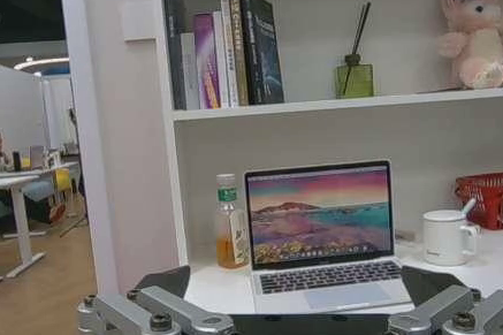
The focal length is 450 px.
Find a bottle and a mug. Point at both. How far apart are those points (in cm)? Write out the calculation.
Bottle: pixel (231, 238), depth ~ 96.4 cm
Mug: pixel (449, 238), depth ~ 88.2 cm
Offset in the image plane ~ 43.3 cm
Depth offset = 96.4 - 88.2 = 8.2 cm
Total distance = sqrt(offset in the image plane**2 + depth offset**2) = sqrt(43.3**2 + 8.2**2) = 44.1 cm
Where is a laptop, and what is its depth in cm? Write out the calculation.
Location: (321, 230)
Edges: (251, 245), (392, 232)
Size in the image = sqrt((392 - 251)**2 + (245 - 232)**2) = 142 px
Actual size ~ 29.2 cm
Depth = focal length * actual size / size in the image = 450 * 29.2 / 142 = 92.5 cm
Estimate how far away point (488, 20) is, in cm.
110.4
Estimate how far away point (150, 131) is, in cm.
115.2
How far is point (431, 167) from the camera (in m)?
1.239
